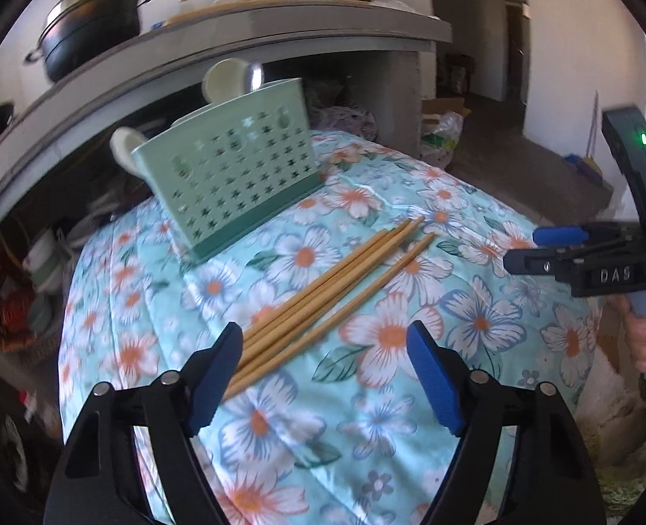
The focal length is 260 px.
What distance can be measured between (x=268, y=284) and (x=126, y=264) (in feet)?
0.697

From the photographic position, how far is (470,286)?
188 millimetres

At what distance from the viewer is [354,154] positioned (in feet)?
1.255

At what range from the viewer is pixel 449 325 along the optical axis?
165mm

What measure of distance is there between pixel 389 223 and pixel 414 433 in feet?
0.639

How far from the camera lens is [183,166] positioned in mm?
205

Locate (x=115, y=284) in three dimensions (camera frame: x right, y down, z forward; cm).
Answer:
(-25.2, 2.8, 24.3)

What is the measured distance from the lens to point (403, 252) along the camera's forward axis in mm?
225

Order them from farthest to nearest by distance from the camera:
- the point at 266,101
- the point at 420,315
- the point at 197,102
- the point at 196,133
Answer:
1. the point at 197,102
2. the point at 266,101
3. the point at 196,133
4. the point at 420,315

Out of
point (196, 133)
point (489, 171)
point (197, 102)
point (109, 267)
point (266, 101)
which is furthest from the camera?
point (489, 171)

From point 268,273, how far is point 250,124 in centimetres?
14.8

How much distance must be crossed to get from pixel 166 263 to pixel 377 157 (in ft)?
1.094

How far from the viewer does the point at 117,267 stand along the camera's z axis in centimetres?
26.6

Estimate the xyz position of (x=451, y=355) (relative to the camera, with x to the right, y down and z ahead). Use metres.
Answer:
(0.046, 0.034, 0.083)

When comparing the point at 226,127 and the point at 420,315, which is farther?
the point at 226,127

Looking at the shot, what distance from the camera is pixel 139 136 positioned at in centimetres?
21.2

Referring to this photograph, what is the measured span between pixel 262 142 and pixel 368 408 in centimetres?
25.5

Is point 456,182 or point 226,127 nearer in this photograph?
point 226,127

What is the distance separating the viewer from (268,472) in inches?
4.36

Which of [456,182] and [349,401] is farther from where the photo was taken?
[456,182]

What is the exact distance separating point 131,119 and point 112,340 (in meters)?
0.704

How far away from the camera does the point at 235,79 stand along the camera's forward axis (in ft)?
0.731

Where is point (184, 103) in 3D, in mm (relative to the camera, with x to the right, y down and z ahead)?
(-445, -505, 635)
